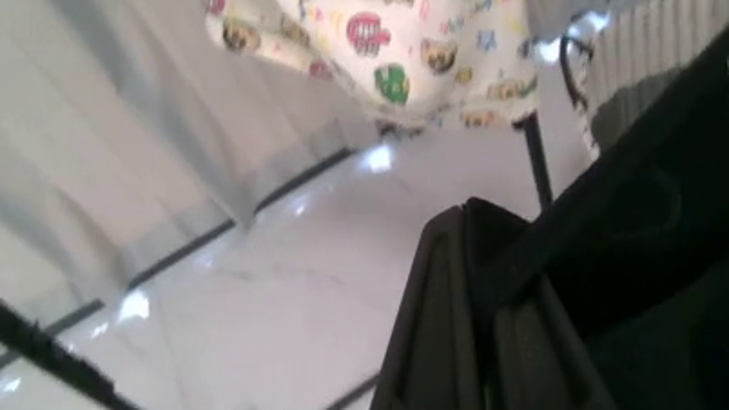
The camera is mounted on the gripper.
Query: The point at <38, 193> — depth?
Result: About 1.445 metres
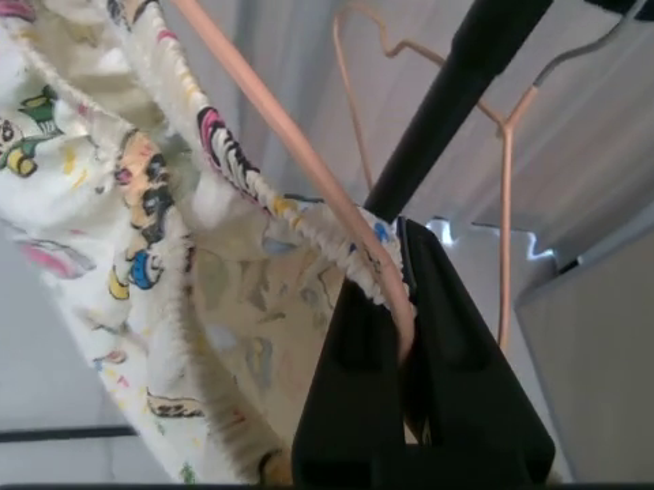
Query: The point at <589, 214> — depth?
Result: About 1.524 metres
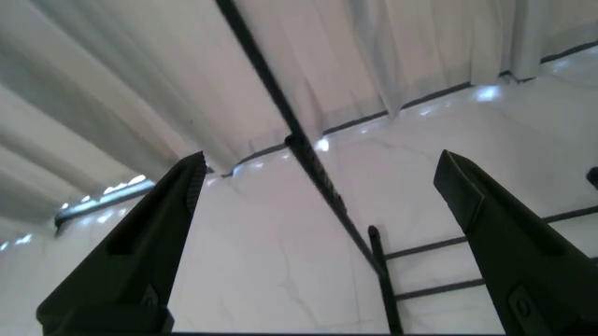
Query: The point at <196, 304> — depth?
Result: About 1.279 metres
